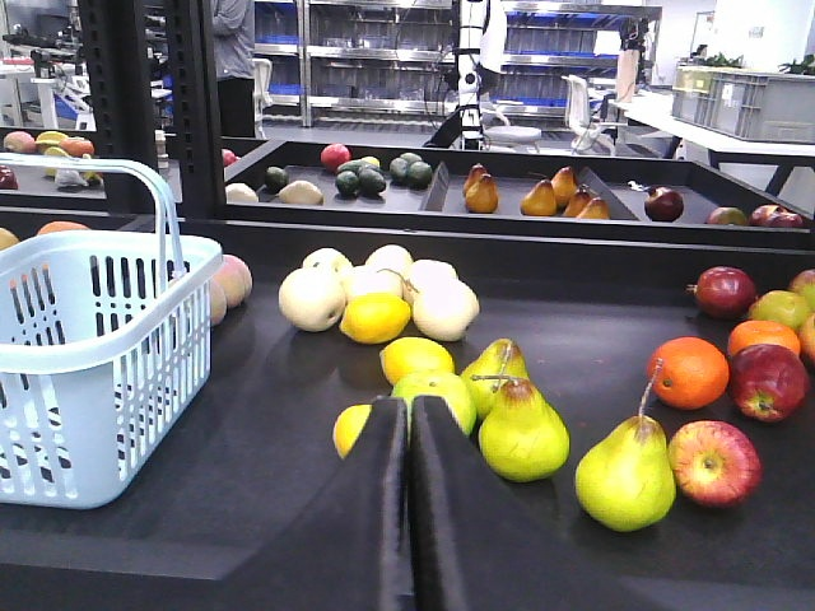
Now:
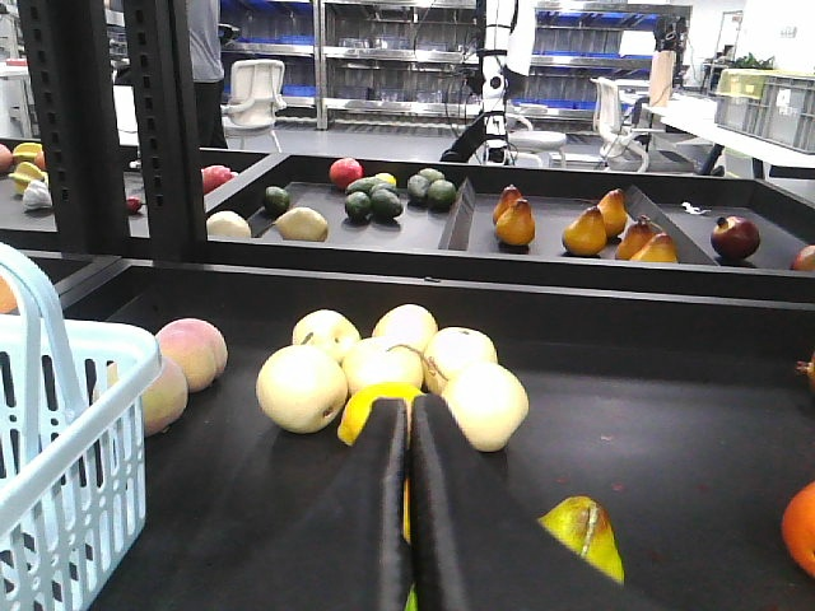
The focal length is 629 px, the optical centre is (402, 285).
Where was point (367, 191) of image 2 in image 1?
[355, 171]
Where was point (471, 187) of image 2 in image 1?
[446, 169]
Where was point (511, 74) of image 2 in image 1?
[484, 71]
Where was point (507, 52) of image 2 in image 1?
[480, 51]
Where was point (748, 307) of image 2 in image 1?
[654, 248]
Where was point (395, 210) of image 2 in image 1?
[379, 186]
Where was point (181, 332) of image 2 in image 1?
hidden
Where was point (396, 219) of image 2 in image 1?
[381, 194]
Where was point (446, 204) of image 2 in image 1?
[424, 182]
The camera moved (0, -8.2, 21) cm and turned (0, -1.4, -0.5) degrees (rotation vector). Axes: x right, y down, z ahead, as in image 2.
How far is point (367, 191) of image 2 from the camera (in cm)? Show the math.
Same point in image 1: (355, 171)
Lens distortion: small
With the camera's turn undone = (355, 171) rotated by (0, 1.4, 0.5) degrees = (371, 171)
Disparity in y = 171 - 191 = -20 px
Pixels from centre = 171 - 285 = -114 px
Depth = (focal length * move down - pixels from centre * move ahead) / disparity = (629 * (-8.2) - (-114) * 21) / (-20) = (-5157.8 - (-2394)) / (-20) = -2763.8 / (-20) = 138.2 cm
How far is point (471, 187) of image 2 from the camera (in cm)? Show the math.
Same point in image 1: (446, 169)
Lens distortion: small
With the camera's turn undone = (446, 169) rotated by (0, 1.4, 0.5) degrees = (462, 169)
Disparity in y = 169 - 187 = -18 px
Pixels from centre = 169 - 285 = -116 px
Depth = (focal length * move down - pixels from centre * move ahead) / disparity = (629 * (-8.2) - (-116) * 21) / (-18) = (-5157.8 - (-2436)) / (-18) = -2721.8 / (-18) = 151.2 cm
